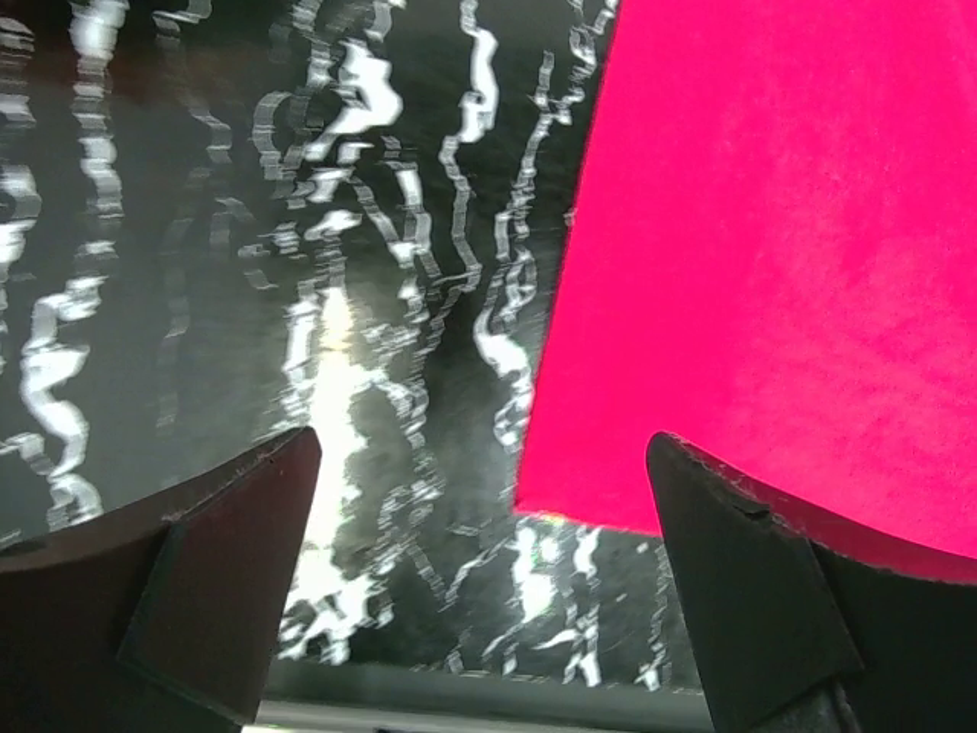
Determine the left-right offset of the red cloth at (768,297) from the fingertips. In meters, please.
right: 0.143 m

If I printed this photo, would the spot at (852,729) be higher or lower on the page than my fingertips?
lower

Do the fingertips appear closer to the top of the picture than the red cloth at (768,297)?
no

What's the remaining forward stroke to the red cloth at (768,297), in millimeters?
145 mm

